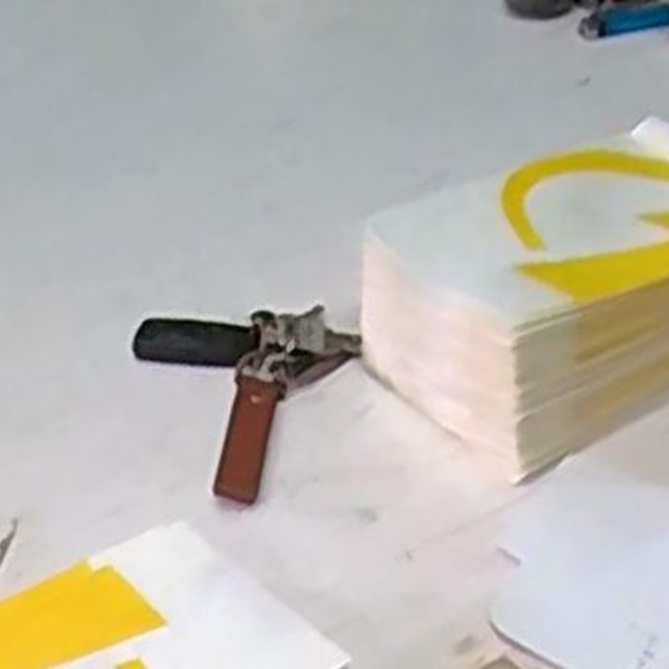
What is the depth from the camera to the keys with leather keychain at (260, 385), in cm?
60.0
